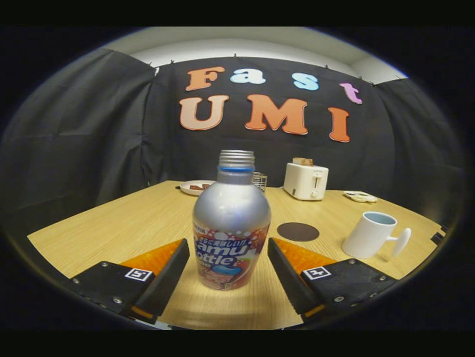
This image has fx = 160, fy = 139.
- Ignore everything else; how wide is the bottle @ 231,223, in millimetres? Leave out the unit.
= 64
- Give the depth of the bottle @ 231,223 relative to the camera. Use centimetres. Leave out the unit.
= 11.4
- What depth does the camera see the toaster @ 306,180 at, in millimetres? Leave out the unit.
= 529
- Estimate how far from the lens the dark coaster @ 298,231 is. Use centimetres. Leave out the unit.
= 30.9
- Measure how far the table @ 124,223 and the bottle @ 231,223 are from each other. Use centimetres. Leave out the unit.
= 30.8
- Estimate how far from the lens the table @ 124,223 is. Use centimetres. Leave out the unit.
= 31.0
